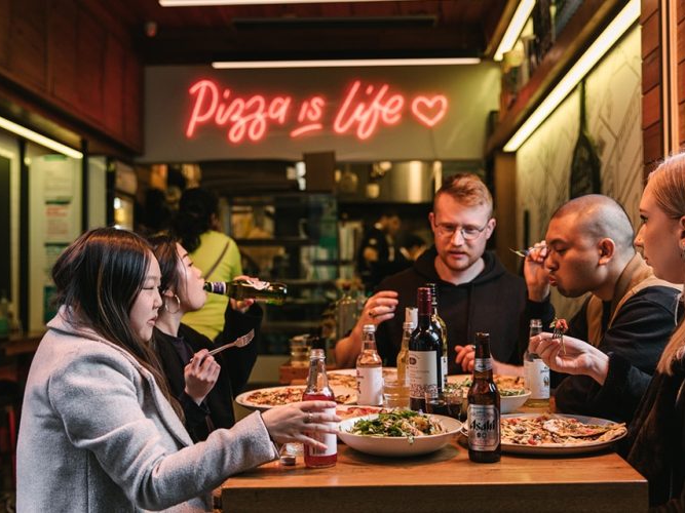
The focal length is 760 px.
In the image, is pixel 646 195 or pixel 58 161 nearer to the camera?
pixel 646 195

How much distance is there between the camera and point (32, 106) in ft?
16.1

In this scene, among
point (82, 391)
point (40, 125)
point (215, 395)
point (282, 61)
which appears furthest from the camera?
point (282, 61)

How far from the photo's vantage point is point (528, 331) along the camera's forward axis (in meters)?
2.87

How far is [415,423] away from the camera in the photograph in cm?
175

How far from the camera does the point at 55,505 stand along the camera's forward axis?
5.38 feet

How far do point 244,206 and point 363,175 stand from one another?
43.8 inches

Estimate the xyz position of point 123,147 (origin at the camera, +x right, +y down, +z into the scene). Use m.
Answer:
(-1.86, -0.93, 6.45)

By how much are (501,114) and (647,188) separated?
4.69 metres

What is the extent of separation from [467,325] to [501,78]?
3.87m

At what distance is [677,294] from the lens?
224cm

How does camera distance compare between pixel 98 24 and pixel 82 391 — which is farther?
pixel 98 24

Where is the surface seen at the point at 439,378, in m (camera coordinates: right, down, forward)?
(0.26, 0.33, 2.05)

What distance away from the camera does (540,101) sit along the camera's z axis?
484 centimetres

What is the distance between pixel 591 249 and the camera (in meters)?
2.51

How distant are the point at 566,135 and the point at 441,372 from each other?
3.19 m

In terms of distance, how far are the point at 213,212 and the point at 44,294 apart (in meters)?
2.62

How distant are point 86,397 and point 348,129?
5.34 metres

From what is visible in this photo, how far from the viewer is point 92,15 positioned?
18.9 ft

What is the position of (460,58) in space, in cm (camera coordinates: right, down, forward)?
(95, -159, 614)

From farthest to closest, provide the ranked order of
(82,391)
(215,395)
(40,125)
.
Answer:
(40,125) → (215,395) → (82,391)

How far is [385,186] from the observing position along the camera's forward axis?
7.04 m
